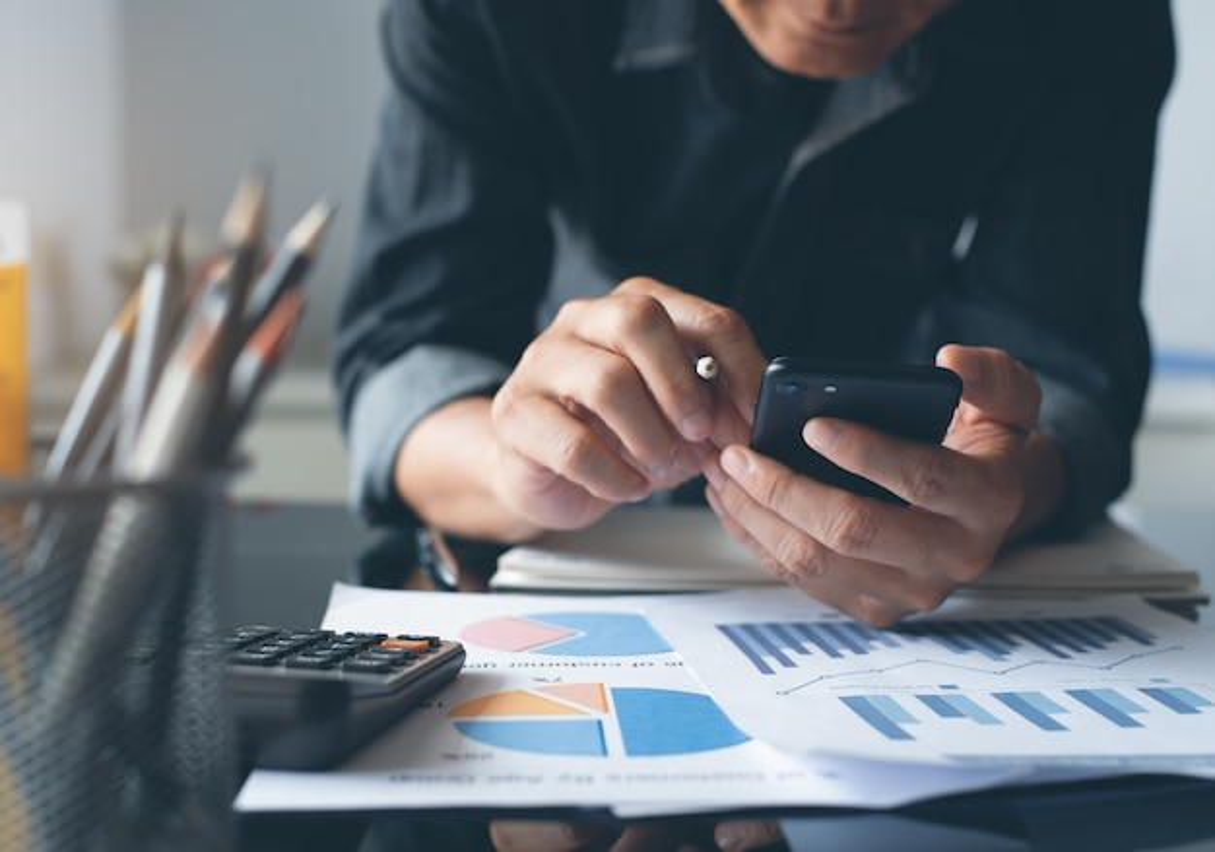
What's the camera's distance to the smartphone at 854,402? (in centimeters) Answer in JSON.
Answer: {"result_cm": 75.2}
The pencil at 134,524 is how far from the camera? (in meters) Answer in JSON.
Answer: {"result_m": 0.496}
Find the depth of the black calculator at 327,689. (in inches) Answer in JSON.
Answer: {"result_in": 24.5}
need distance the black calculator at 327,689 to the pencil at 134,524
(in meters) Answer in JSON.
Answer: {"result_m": 0.142}
